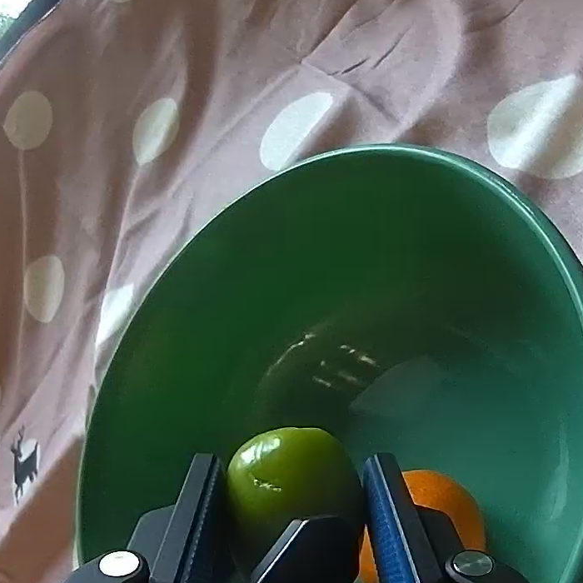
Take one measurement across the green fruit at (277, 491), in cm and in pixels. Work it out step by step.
True span ≈ 2.9 cm
Endpoints: (230, 509), (352, 464)
Span in pixels = √((352 − 230)² + (509 − 464)²) = 130 px
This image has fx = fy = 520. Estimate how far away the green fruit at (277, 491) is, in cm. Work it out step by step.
Depth = focal length × true span / span in pixels = 520 × 2.9 / 130 = 11.6 cm
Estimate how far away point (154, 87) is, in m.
0.442
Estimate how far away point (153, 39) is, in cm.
43.2
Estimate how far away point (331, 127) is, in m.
0.298
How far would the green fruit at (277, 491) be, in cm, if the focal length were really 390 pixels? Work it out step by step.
Depth = focal length × true span / span in pixels = 390 × 2.9 / 130 = 8.7 cm
